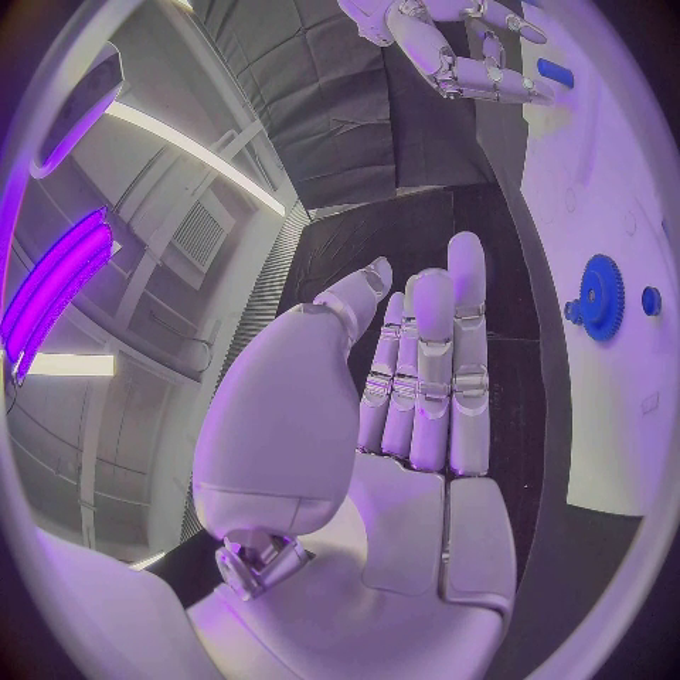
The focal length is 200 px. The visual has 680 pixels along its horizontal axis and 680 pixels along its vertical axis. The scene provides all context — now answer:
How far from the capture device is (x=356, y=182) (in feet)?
3.172

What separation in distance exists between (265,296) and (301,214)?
2.121 ft

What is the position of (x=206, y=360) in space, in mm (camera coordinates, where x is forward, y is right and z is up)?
(1188, -994, -109)

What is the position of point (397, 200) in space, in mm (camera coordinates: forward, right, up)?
(962, 306, 643)

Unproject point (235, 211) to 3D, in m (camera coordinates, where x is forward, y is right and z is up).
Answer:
(1.605, -1.085, 1.051)

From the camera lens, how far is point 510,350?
560 millimetres

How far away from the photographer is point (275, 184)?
2060 mm

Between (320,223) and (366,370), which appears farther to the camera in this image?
(320,223)

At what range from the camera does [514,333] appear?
547mm

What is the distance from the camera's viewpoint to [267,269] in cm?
131.4

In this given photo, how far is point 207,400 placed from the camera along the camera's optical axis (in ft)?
3.498

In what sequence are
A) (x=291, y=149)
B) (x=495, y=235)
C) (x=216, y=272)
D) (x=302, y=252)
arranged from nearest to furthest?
(x=495, y=235)
(x=291, y=149)
(x=302, y=252)
(x=216, y=272)

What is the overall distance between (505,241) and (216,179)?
217.6 cm

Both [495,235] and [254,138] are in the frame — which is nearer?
[495,235]

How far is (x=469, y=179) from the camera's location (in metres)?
0.719

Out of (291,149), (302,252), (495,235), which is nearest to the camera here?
(495,235)

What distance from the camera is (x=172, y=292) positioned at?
116.8 centimetres

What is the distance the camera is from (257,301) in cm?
122.1

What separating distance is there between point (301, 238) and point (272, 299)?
1.331 ft

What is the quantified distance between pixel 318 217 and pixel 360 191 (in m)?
0.381

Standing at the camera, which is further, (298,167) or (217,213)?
(217,213)

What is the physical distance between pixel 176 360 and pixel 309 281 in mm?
1200

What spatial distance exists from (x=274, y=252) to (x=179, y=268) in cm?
82.2
